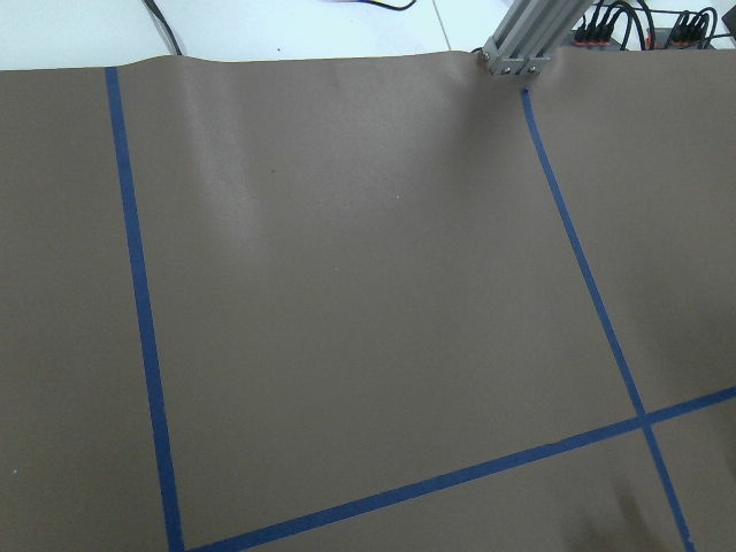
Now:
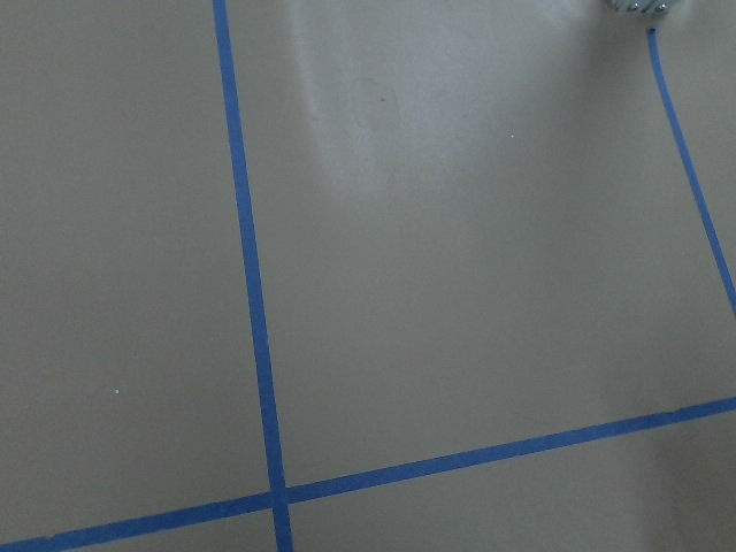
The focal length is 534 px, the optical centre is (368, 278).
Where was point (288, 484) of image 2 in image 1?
[187, 547]
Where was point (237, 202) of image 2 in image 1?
[133, 279]
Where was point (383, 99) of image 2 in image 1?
[274, 171]
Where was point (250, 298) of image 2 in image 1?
[146, 370]
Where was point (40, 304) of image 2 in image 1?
out of view
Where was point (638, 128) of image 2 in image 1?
[515, 181]
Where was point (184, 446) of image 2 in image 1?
[83, 519]
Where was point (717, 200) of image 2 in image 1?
[590, 243]
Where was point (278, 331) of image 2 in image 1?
[175, 399]
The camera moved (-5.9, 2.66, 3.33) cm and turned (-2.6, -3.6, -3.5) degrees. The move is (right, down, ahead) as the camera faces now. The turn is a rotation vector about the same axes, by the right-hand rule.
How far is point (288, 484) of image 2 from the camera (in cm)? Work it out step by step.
In image 1: (187, 547)
Lens distortion: small
With the camera's turn undone = (187, 547) rotated by (2.6, 3.6, 3.5) degrees = (212, 502)
Parallax in x = 212 - 288 = -76 px
Pixels from centre = 212 - 368 = -156 px
Depth = (focal length · move right - pixels from centre · move ahead) / parallax = (534 · (-5.9) - (-156) · 3.33) / (-76) = (-3150.6 - (-519.48)) / (-76) = -2631.12 / (-76) = 34.6 cm
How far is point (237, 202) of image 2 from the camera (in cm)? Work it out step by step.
In image 1: (133, 279)
Lens distortion: small
With the camera's turn undone = (133, 279) rotated by (2.6, 3.6, 3.5) degrees = (173, 242)
Parallax in x = 173 - 237 = -64 px
Pixels from centre = 173 - 368 = -195 px
Depth = (focal length · move right - pixels from centre · move ahead) / parallax = (534 · (-5.9) - (-195) · 3.33) / (-64) = (-3150.6 - (-649.35)) / (-64) = -2501.25 / (-64) = 39.1 cm
